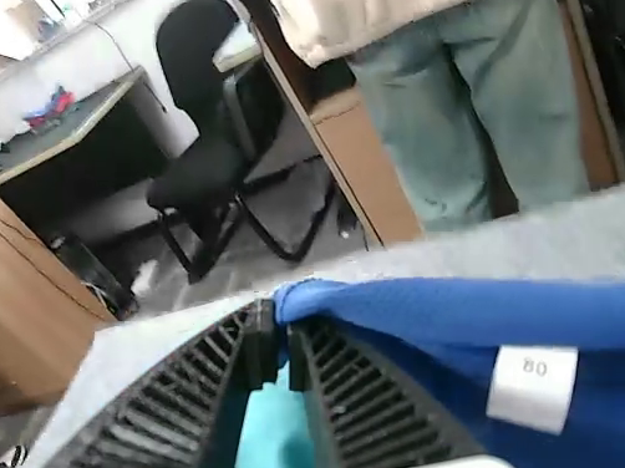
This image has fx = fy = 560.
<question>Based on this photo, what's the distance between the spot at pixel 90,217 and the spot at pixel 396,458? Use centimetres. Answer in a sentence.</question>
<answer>Measured point to point, the spot at pixel 90,217 and the spot at pixel 396,458 are 251.1 centimetres apart.</answer>
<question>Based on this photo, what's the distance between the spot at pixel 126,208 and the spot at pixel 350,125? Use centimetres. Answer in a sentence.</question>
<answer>Measured point to point, the spot at pixel 126,208 and the spot at pixel 350,125 are 152.1 centimetres apart.</answer>
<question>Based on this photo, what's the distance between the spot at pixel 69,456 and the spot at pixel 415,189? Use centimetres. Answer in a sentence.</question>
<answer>Measured point to point, the spot at pixel 69,456 and the spot at pixel 415,189 are 97.3 centimetres apart.</answer>
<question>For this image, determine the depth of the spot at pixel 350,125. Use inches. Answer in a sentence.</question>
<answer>The spot at pixel 350,125 appears at a camera distance of 46.8 inches.</answer>
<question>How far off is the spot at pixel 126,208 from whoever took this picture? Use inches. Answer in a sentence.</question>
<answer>The distance from the camera to the spot at pixel 126,208 is 95.4 inches.</answer>
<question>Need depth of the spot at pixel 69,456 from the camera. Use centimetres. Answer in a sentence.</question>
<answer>Relative to the camera, the spot at pixel 69,456 sits at a depth of 8.2 centimetres.</answer>
